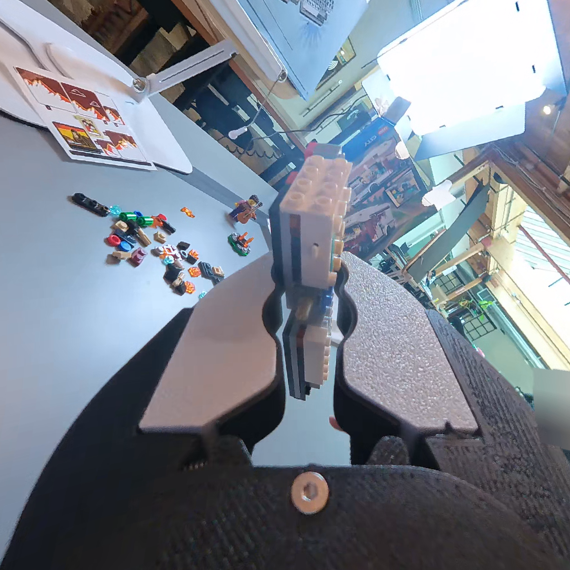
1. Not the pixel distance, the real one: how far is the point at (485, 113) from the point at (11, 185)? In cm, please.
75.4
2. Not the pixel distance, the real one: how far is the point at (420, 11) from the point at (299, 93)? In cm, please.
558.6
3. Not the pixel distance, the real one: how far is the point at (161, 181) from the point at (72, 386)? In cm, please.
23.7
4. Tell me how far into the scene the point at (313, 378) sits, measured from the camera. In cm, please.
13.8
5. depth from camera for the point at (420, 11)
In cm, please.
417.7
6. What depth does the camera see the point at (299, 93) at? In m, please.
0.378
